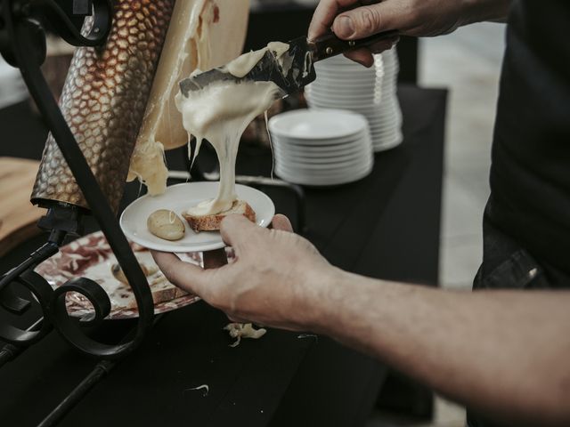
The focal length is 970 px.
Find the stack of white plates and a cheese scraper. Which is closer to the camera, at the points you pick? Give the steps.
Stack of white plates: pixel (321, 147), depth ≈ 140.4 cm
Cheese scraper: pixel (287, 64), depth ≈ 102.3 cm
Comparison: 102.3 < 140.4
Answer: cheese scraper
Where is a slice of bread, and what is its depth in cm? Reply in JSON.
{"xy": [218, 217], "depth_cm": 100.9}
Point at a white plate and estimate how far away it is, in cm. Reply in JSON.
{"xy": [183, 204], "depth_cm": 108.4}
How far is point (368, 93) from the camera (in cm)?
156.9
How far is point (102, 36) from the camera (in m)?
0.996
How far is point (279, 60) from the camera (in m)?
1.010
